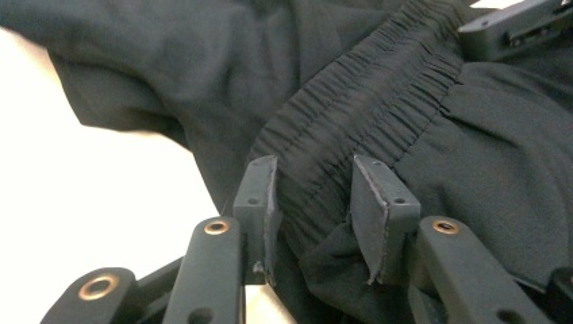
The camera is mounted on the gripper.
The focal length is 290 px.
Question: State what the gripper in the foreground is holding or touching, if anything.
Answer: The gripper is touching a dark piece of fabric with a gathered elastic band.

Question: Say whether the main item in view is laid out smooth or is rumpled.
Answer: It is rumpled, with folds and wrinkles.

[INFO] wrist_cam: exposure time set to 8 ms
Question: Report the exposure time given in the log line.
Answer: The exposure time is 8 ms.

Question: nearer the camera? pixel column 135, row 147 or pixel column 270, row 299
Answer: pixel column 270, row 299

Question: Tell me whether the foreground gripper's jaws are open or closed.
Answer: Partly open

